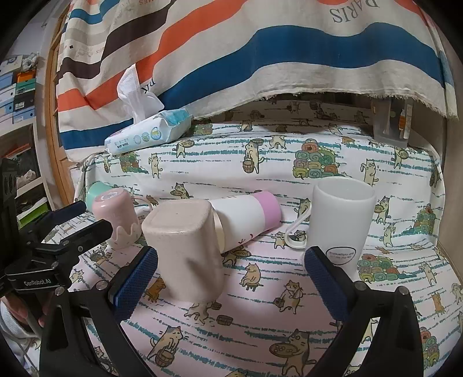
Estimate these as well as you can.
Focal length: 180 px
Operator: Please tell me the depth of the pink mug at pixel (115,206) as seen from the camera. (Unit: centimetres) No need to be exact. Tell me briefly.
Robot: Somewhere near 25 centimeters.
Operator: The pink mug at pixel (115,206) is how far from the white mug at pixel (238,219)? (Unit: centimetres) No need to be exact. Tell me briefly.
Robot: It comes to 21 centimeters.
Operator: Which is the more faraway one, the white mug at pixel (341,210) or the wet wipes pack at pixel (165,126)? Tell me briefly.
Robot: The wet wipes pack, I'd say.
